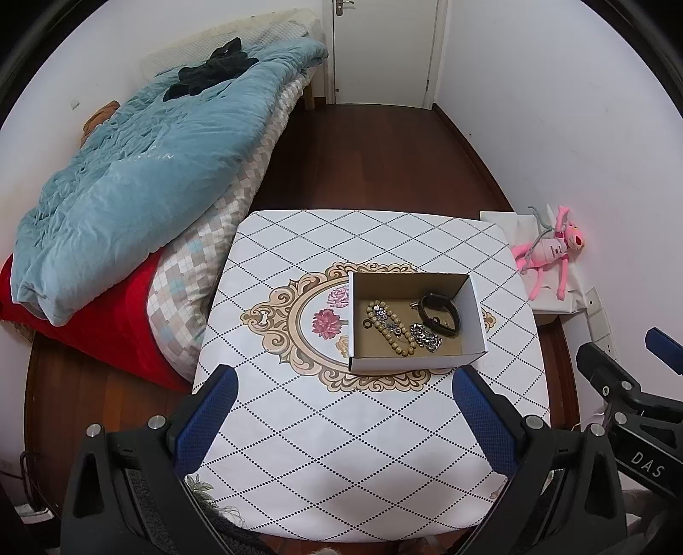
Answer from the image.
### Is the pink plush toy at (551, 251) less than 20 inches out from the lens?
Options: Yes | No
No

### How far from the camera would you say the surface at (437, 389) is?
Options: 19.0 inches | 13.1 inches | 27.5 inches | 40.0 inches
13.1 inches

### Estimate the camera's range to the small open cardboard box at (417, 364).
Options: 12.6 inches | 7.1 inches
12.6 inches

